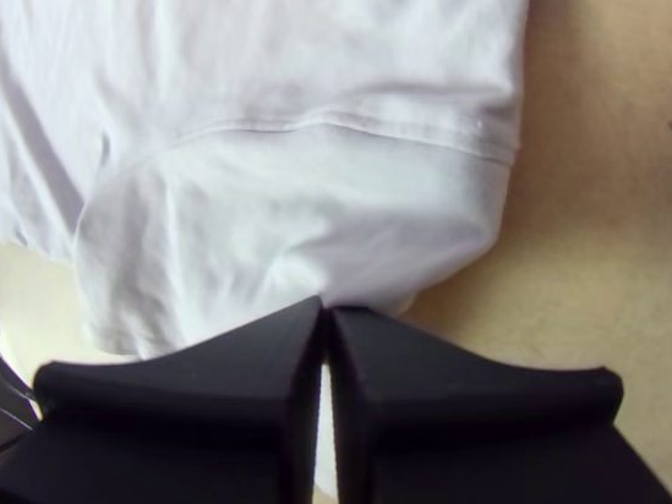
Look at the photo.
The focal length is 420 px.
**Question:** Checking: how far is the sleeve seen at column 231, row 236 from my camera right now? Write 'skip' for anything that's not in the picture.
**Answer:** 15.0 cm

**Question:** Answer this for the image: the point at column 202, row 228 closer to the camera than the point at column 305, row 74? (yes/no)
**Answer:** no

